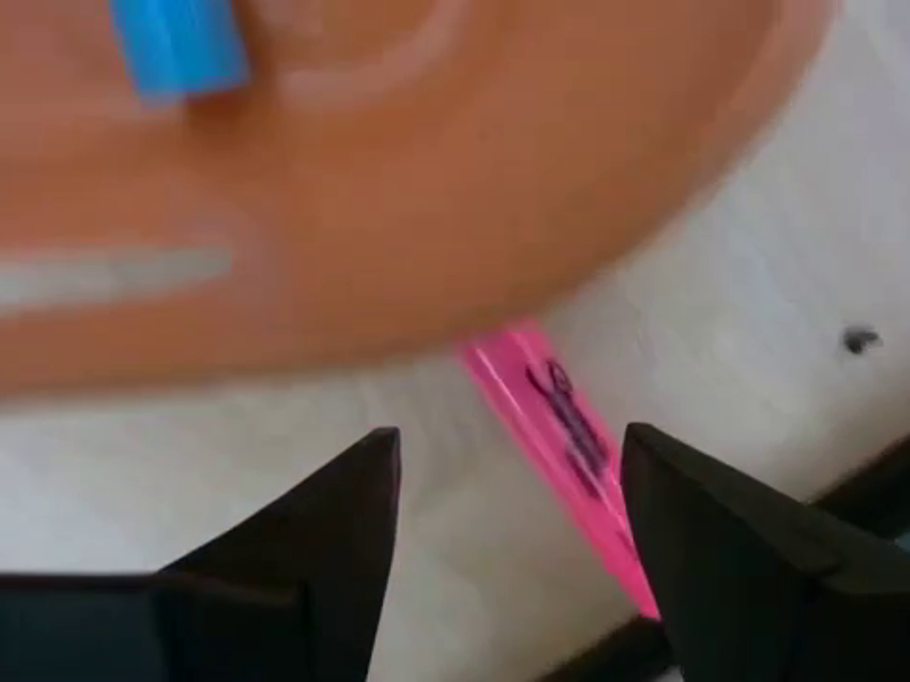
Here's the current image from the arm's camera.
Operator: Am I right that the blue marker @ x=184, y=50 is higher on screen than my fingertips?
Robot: yes
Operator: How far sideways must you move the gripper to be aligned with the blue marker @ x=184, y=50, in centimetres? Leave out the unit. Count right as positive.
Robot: -5.5
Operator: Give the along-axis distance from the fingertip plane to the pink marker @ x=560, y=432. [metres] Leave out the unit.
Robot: 0.037
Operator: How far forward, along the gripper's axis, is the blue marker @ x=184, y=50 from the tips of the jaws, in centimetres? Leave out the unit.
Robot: 1.7
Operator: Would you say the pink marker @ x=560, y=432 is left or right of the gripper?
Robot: right
